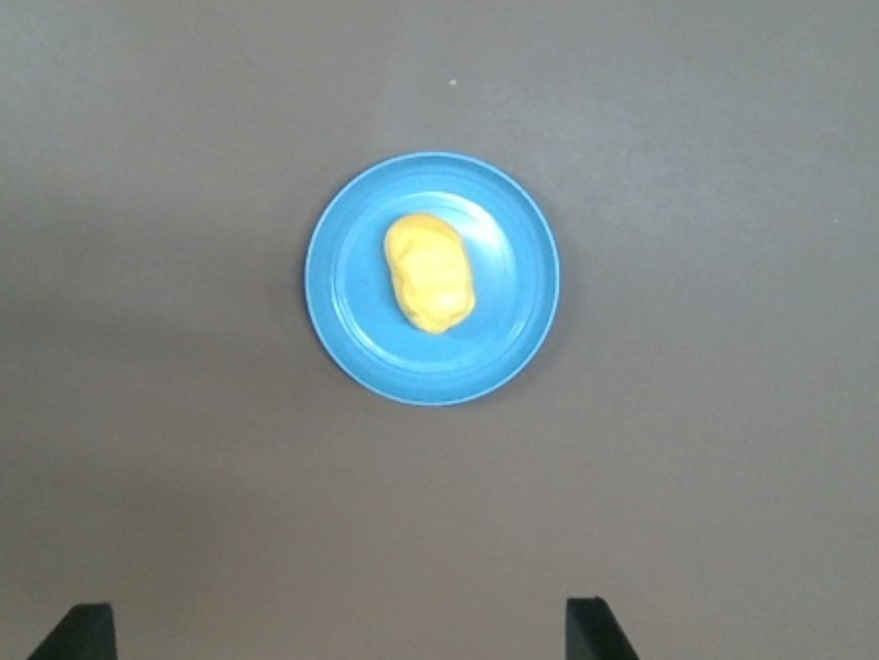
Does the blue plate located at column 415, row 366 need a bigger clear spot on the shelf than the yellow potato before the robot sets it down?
Yes.

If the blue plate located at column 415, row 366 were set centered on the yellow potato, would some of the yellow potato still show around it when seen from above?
No.

